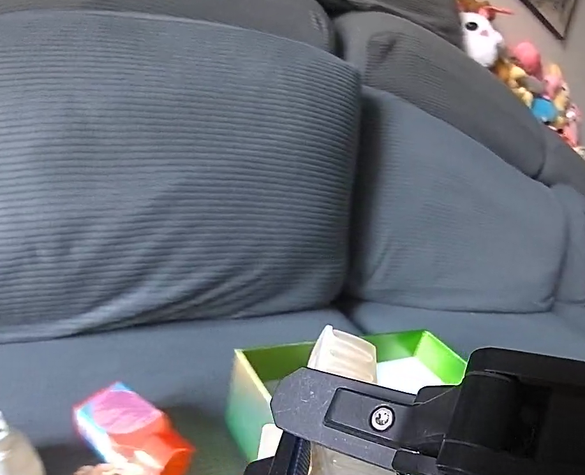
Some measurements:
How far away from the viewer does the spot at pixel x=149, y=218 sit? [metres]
The camera is 0.360 metres from the spot at pixel x=149, y=218.
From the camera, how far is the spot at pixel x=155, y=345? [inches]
14.6 inches, roughly.
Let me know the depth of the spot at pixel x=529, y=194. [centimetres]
It's about 75.0 centimetres away.
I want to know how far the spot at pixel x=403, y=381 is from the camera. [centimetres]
Roughly 33.6 centimetres.
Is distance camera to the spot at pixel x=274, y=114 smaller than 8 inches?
No
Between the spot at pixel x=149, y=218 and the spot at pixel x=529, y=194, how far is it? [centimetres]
Roughly 75.9 centimetres.
